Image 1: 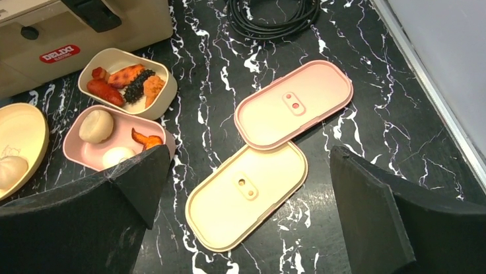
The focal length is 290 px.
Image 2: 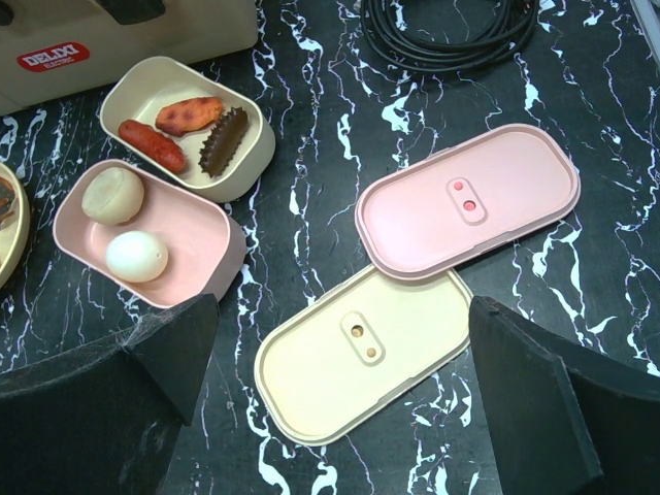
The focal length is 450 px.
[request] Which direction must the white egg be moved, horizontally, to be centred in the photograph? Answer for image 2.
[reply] right
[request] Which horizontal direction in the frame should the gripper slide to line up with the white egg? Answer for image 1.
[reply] left
